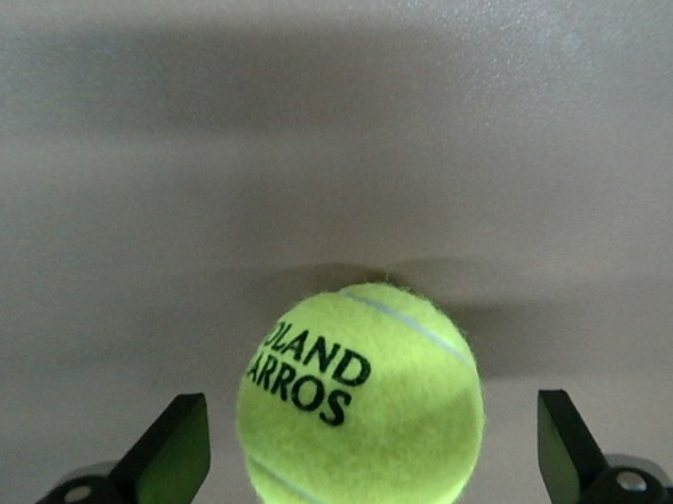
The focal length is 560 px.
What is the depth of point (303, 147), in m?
0.168
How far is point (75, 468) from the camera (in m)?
0.192
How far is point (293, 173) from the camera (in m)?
0.170
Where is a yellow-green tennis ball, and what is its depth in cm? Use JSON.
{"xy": [359, 420], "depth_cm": 13.1}
